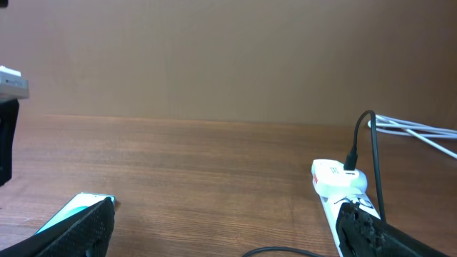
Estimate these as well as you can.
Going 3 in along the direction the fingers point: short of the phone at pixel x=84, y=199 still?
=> yep
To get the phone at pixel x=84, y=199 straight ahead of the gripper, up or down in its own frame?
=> Shift down.
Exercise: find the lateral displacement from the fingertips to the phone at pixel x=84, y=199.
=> Looks like 8.6 in left.
